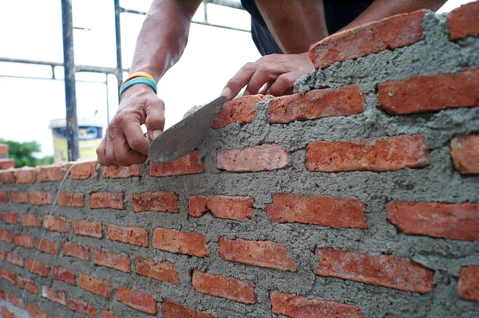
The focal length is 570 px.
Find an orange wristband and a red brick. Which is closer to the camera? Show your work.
Orange wristband: at (139, 76), depth ≈ 105.6 cm
Red brick: at (375, 270), depth ≈ 73.1 cm
Depths: 73.1 < 105.6
Answer: red brick
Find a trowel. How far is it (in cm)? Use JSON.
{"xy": [184, 134], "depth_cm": 87.8}
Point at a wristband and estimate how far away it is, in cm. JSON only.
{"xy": [138, 81], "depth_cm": 104.3}
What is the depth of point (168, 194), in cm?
99.5
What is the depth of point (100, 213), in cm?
117.2
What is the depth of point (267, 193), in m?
0.84
